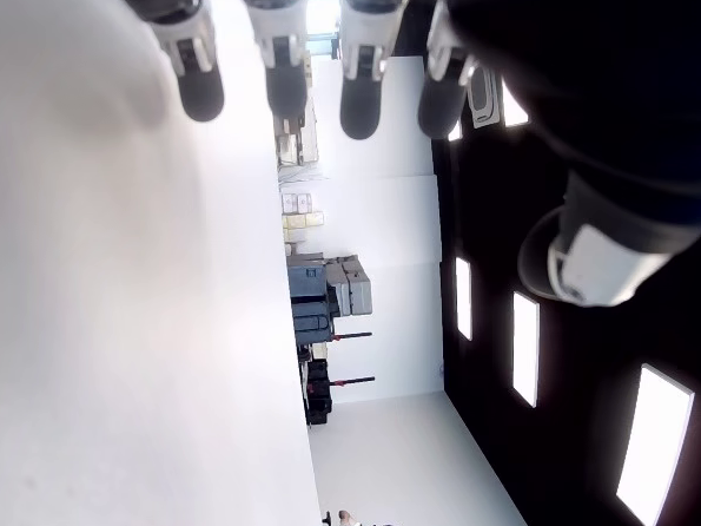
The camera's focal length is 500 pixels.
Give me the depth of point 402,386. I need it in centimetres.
459.3
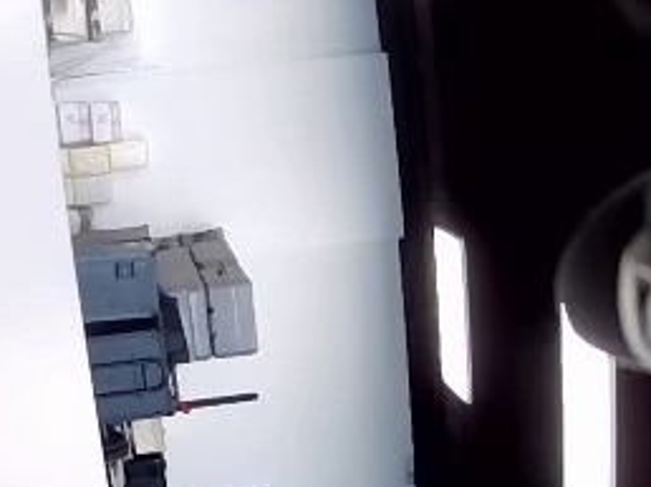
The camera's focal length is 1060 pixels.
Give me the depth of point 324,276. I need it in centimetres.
440.3
